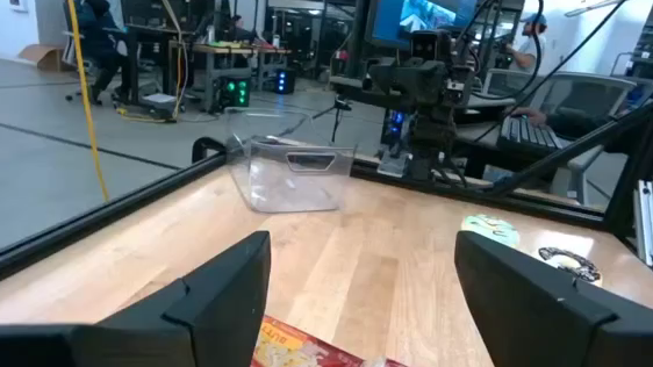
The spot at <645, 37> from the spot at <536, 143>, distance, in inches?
Roughly 170.1 in
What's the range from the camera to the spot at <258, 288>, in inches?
Roughly 3.6 in
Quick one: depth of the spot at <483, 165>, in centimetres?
Roughly 99.9 cm
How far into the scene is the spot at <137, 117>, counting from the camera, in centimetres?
Roughly 430.1 cm
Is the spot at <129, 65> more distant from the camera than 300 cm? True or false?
True
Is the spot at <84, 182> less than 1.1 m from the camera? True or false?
False
